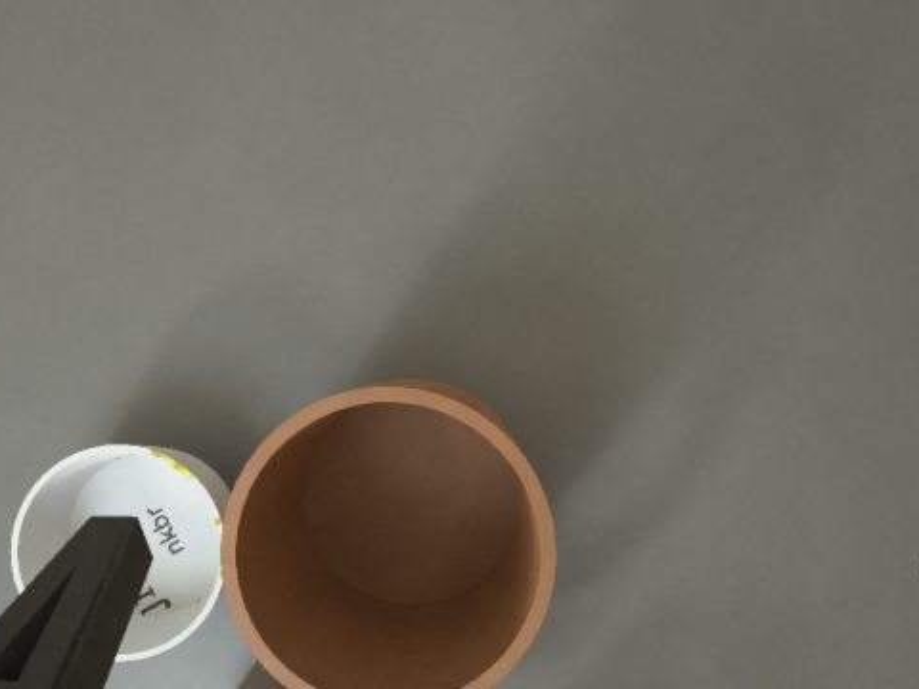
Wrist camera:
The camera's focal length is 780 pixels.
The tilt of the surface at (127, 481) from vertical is 90 deg.
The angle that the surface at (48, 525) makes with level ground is 80 deg.
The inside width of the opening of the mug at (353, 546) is 6.7 centimeters.
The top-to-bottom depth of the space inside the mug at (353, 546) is 6.2 centimeters.
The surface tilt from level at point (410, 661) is 89 deg.
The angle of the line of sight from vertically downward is 1 deg.
